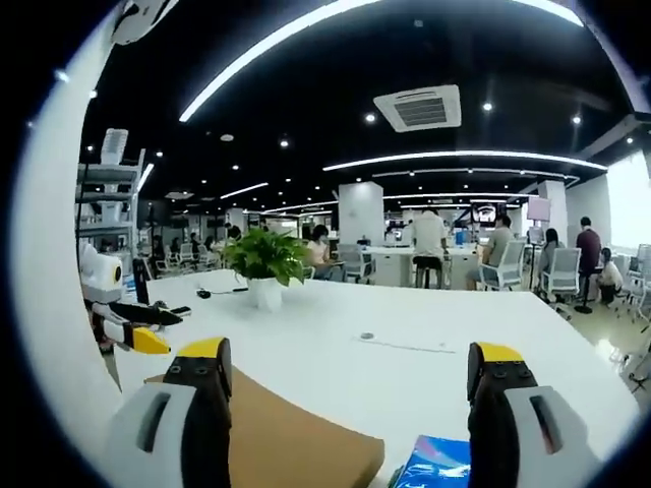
Q: Find out if the plant at (267,265) is farther than 40 centimeters from the camera
A: Yes B: No
A: A
Q: Find out if the table at (407,366) is farther than 20 centimeters from the camera
A: Yes B: No
A: A
Q: Find out if the spot at pixel (214,297) is farther than 220 centimeters from the camera
A: No B: Yes
A: A
Q: Find out if the spot at pixel (229,323) is farther than 100 centimeters from the camera
A: No B: Yes
A: A
